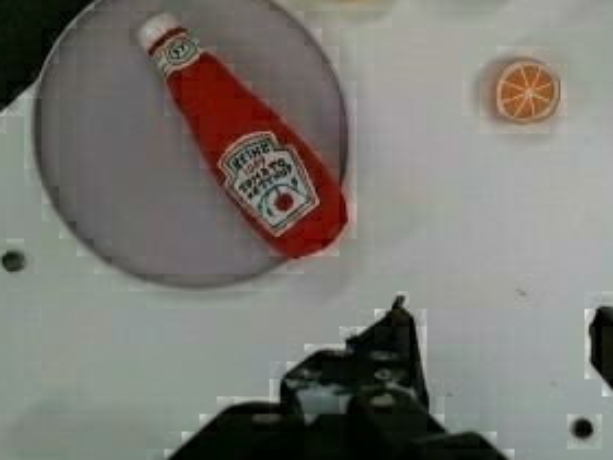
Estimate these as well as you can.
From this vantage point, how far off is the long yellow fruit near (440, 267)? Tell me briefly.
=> I can't see the long yellow fruit here.
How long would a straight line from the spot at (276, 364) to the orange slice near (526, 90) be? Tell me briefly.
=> Between the spot at (276, 364) and the orange slice near (526, 90), the distance is 30.1 centimeters.
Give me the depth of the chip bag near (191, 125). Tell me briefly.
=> There isn't a chip bag in this view.
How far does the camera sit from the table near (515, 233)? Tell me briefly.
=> The depth of the table near (515, 233) is 53.7 centimeters.
